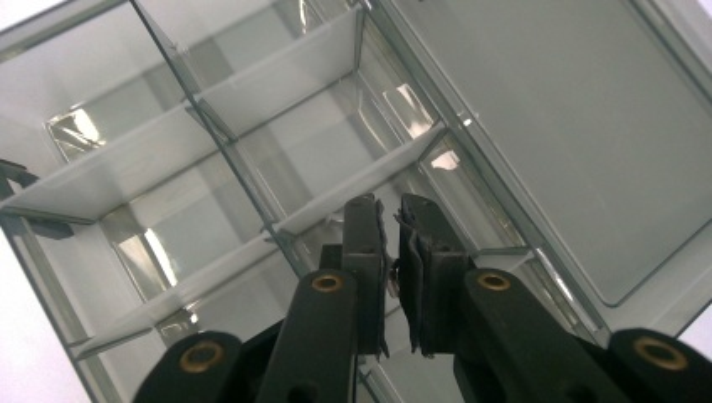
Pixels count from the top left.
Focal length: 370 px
farther from camera (the point at x=277, y=79 vs the point at x=269, y=118) - The point at x=269, y=118.
measured depth of the divider at x=182, y=145 - 5 inches.
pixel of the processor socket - Processor socket not found.
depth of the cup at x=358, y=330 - Cup not found.
